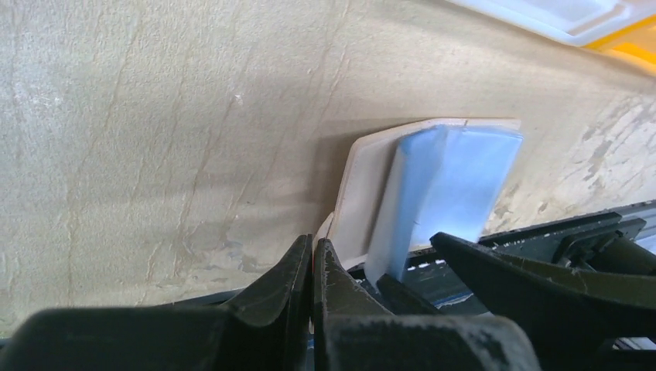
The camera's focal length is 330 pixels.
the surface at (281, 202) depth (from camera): 18.4 centimeters.
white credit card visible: 0.
